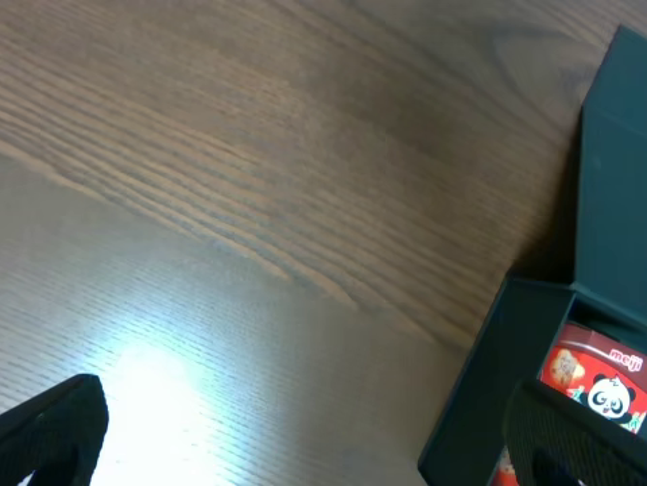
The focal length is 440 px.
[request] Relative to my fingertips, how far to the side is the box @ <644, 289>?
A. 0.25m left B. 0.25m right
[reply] B.
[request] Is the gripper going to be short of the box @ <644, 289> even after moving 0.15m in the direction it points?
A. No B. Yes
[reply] B.
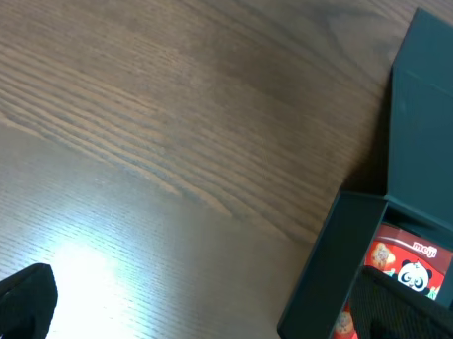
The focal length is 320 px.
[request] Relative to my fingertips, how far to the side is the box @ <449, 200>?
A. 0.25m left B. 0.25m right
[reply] B.
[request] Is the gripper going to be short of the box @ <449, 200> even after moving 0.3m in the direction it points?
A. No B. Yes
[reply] A.
